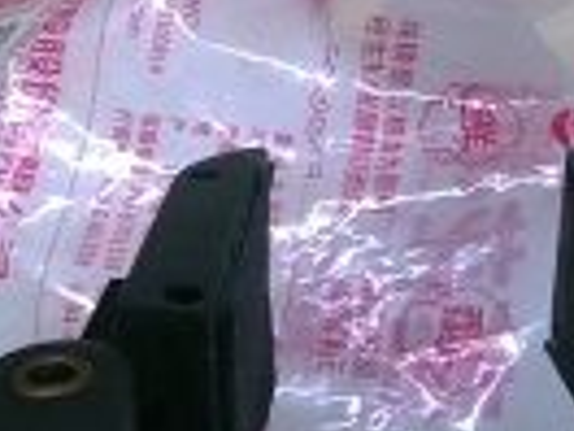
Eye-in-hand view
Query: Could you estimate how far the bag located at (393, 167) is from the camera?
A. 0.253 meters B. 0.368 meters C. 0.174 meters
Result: C
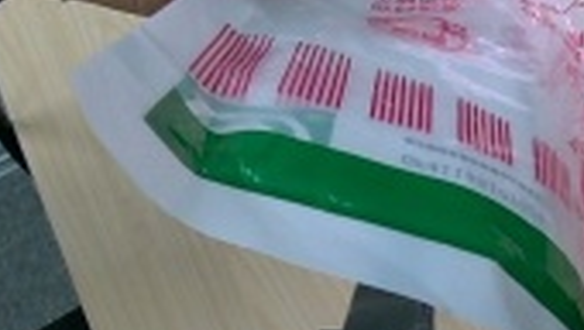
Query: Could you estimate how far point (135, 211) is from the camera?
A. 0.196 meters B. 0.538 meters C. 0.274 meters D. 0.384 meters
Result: D
